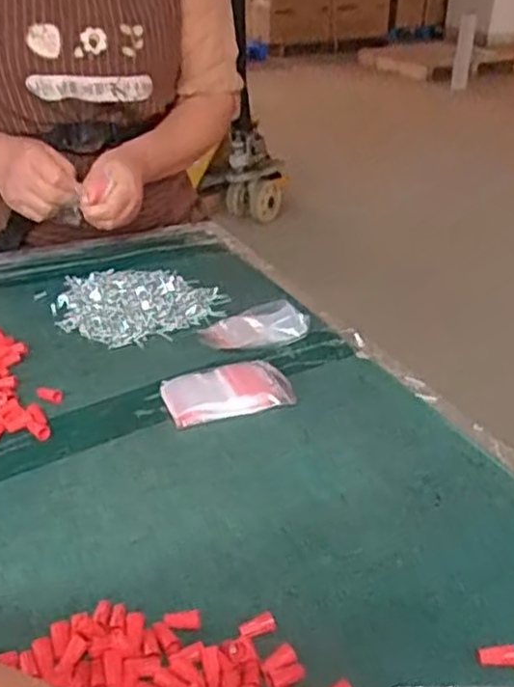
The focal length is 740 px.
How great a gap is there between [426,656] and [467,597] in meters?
0.060

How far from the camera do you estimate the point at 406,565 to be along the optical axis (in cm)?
50.6

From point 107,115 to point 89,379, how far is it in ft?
1.670

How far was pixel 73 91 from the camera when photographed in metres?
1.007

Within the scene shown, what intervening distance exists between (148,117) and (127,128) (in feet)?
0.119

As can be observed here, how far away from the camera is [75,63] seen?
3.169 ft

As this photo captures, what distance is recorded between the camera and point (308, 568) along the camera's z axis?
1.651 ft

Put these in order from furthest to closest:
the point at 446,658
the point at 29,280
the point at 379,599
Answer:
the point at 29,280, the point at 379,599, the point at 446,658

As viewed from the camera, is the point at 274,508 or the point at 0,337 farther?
the point at 0,337

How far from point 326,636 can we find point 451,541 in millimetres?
126

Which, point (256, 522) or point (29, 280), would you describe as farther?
point (29, 280)

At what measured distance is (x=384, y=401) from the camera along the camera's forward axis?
688 millimetres

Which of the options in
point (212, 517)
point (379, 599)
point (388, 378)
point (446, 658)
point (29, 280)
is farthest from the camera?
point (29, 280)

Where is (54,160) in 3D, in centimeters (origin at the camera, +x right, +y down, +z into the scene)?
(-25.8, -23.2, 94.3)

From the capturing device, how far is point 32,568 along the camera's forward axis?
495 mm

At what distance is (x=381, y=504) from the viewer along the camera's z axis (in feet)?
1.846

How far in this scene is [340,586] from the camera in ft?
1.613

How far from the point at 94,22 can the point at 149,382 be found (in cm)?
50.9

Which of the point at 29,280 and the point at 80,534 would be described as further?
the point at 29,280

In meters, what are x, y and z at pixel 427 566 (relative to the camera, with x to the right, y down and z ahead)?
(0.118, 0.155, 0.506)

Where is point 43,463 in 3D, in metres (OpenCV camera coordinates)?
(-0.175, 0.099, 0.593)

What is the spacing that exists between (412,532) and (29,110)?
2.662 ft

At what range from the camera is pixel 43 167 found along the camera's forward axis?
928mm
